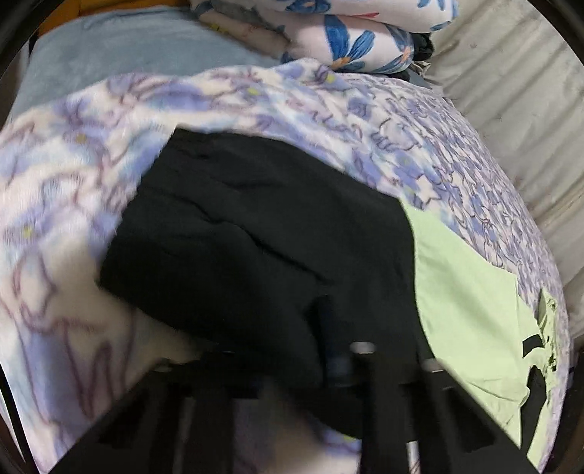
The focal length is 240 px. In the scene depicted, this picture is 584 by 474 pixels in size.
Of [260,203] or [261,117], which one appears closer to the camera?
[260,203]

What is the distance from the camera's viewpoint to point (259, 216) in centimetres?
12.0

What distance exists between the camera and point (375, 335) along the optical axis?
119 mm

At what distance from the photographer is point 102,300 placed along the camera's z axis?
0.075m

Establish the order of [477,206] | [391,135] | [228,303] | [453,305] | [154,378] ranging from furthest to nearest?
1. [477,206]
2. [391,135]
3. [453,305]
4. [228,303]
5. [154,378]

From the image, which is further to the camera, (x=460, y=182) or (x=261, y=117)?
(x=460, y=182)

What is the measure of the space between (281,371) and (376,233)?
0.103 metres

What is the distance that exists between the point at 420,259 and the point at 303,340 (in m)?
0.118

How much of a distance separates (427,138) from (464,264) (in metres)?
0.300

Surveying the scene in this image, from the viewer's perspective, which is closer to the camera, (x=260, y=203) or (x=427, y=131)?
(x=260, y=203)

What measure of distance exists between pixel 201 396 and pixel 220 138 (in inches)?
5.33

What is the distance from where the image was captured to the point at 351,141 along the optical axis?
0.229m

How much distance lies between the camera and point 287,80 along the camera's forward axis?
24.8cm

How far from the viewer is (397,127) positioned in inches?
12.14

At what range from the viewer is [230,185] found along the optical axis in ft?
0.409

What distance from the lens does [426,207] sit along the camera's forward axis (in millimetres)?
226

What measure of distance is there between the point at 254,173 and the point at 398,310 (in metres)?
0.122

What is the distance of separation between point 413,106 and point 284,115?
408 millimetres

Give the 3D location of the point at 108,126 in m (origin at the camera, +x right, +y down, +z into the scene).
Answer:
(-0.124, -0.076, 0.109)

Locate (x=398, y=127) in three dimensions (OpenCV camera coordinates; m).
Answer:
(0.164, -0.172, 0.310)

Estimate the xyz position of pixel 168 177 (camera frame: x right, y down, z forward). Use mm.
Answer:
(-67, -32, 112)

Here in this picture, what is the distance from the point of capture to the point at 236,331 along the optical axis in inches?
3.41

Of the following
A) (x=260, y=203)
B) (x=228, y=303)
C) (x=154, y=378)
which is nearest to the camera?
(x=154, y=378)
